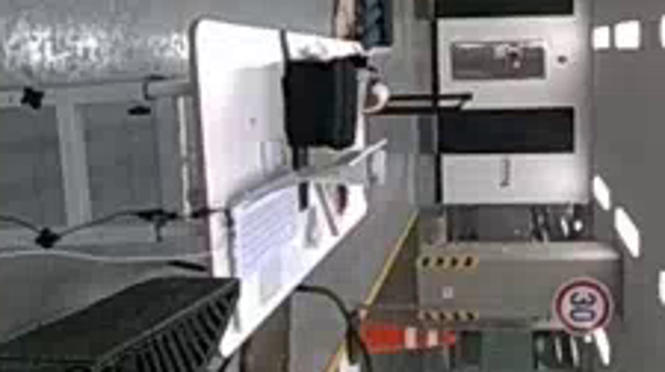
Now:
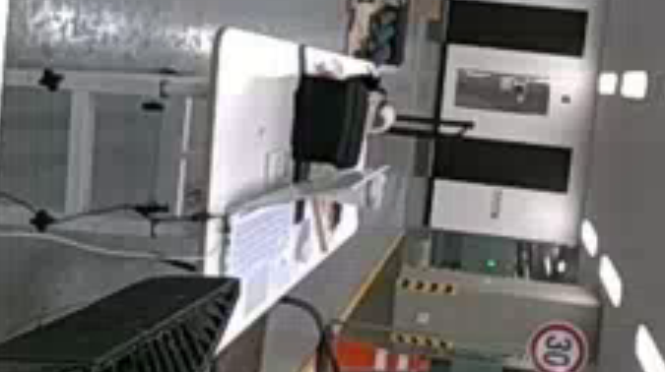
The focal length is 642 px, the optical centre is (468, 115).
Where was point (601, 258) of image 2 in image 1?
[615, 211]
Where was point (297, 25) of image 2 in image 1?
[281, 17]
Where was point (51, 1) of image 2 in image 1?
[25, 22]
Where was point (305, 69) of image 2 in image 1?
[289, 55]
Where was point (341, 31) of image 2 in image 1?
[327, 18]
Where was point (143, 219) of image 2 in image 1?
[147, 224]
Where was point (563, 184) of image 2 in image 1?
[569, 144]
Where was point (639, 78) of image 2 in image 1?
[632, 28]
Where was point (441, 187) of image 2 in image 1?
[449, 162]
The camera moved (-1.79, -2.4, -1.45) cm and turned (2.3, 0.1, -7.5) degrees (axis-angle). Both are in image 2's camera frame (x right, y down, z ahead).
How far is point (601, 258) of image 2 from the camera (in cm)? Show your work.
Same point in image 1: (615, 211)
Lens distortion: small
Without the rotation = (615, 211) rotated by (-2.3, -0.1, 7.5) degrees = (599, 256)
Shift in x = 599 − 601 = -2 px, too small to triangulate
Depth by eye ≈ 768.8 cm
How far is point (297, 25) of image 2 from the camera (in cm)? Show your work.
Same point in image 1: (281, 17)
Lens distortion: small
Without the rotation = (281, 17) rotated by (-2.3, -0.1, 7.5) degrees = (294, 20)
Shift in y = 20 − 25 = -5 px, too small to triangulate
Depth by eye ≈ 354.1 cm
